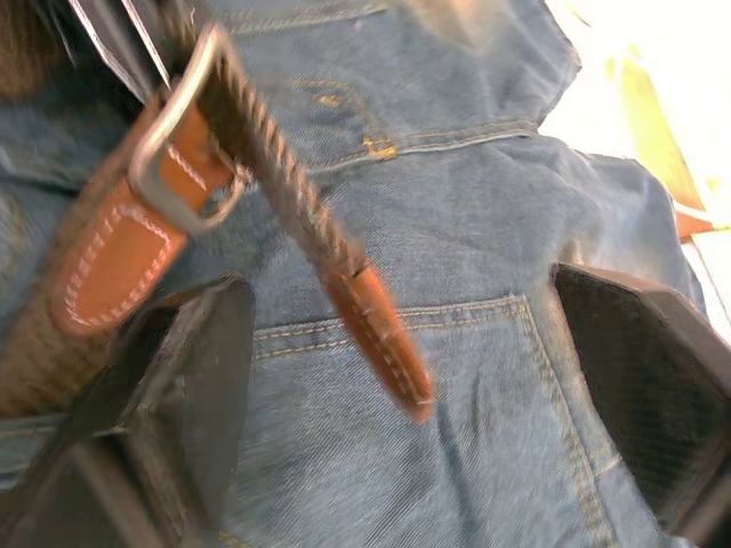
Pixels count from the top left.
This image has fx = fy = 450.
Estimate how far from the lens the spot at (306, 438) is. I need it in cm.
approximately 14.8 centimeters
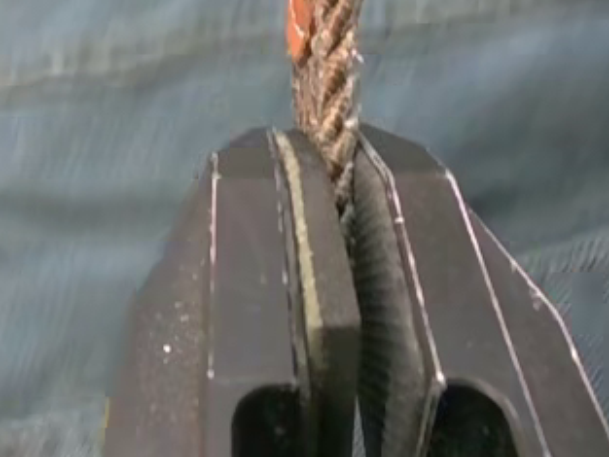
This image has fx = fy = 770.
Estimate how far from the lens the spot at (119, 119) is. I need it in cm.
approximately 17.0 centimeters
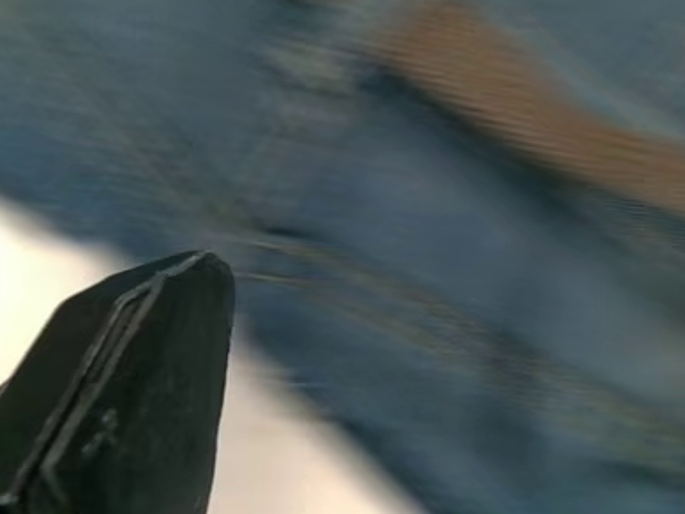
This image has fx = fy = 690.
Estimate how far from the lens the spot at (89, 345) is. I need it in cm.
approximately 6.9 centimeters
